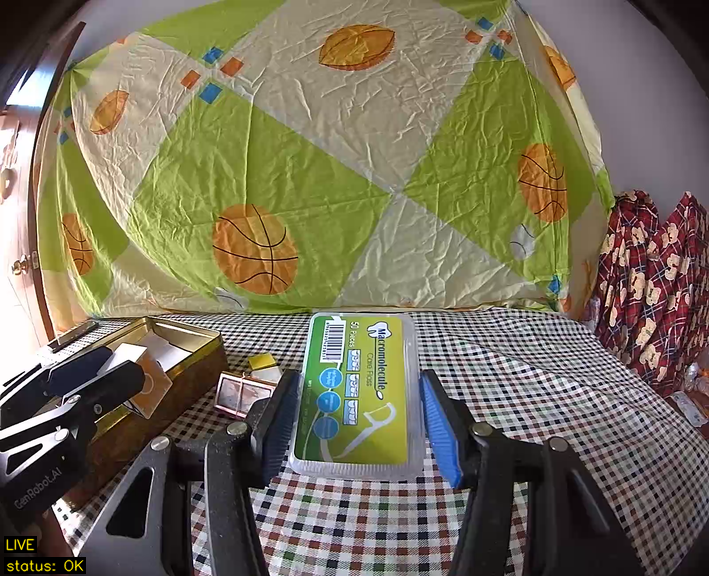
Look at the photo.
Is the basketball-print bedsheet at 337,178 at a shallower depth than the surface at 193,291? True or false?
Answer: true
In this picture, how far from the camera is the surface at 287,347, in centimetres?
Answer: 37.6 centimeters
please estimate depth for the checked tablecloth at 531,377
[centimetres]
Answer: 27.7 centimeters
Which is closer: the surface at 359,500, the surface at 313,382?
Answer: the surface at 313,382
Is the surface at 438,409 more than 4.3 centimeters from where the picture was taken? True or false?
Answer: true
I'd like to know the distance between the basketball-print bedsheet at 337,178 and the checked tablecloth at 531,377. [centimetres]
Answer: 39.7 centimeters
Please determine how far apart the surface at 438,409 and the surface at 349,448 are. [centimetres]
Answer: 3.6 centimeters
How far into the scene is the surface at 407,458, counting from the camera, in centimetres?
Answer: 8.8 centimeters
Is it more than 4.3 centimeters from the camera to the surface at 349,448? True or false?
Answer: true
